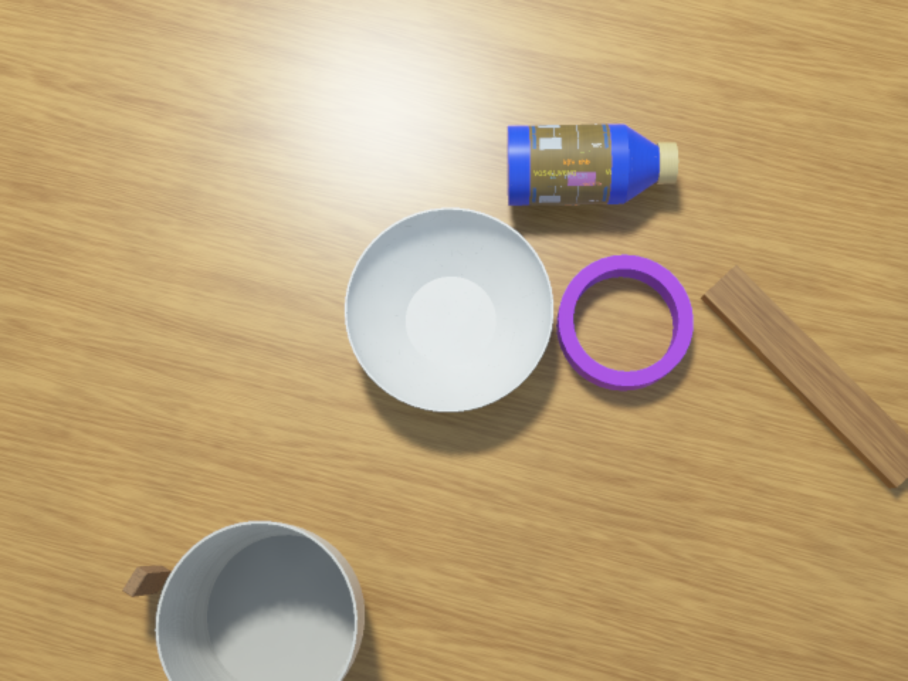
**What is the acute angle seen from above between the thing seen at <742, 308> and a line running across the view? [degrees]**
48

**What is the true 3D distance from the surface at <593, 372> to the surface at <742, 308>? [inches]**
4.8

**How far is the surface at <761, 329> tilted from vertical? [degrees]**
90

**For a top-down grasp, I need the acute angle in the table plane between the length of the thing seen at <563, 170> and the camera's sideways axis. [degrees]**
0

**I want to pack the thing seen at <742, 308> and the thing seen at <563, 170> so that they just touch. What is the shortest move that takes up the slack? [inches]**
2.9

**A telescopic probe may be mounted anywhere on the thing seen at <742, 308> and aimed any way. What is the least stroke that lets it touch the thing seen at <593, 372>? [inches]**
0.6

